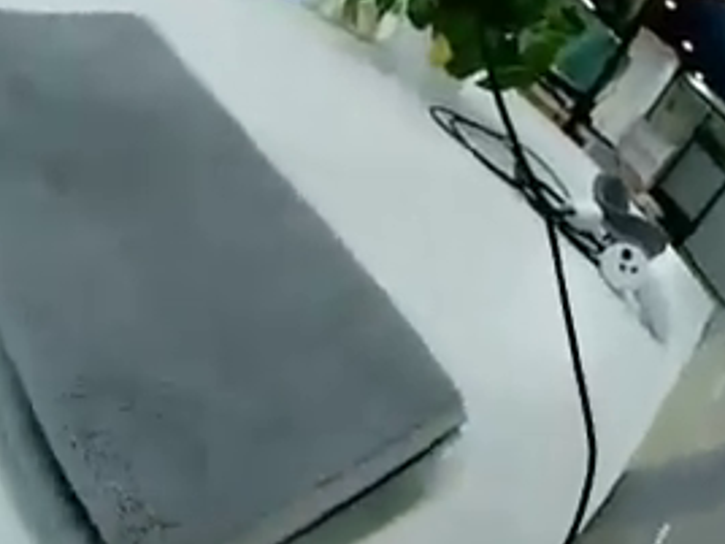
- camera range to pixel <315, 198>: 362 millimetres.
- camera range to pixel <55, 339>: 162 millimetres.
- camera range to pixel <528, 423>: 323 millimetres.
